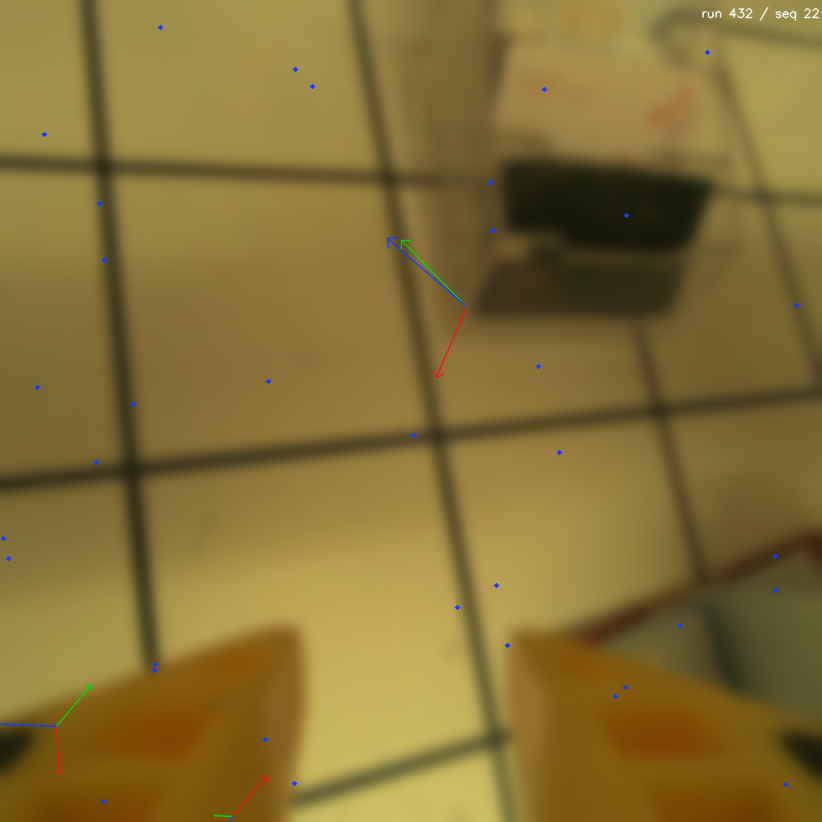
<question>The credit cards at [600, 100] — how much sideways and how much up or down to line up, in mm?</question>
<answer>Translate 68 millimeters to the right and 66 millimeters up.</answer>
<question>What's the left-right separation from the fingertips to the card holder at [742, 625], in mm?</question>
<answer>Close to 129 millimeters to the right.</answer>
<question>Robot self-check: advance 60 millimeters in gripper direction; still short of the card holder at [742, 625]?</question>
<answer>yes</answer>
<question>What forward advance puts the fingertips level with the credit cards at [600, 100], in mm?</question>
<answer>190 millimeters in the pointing direction.</answer>
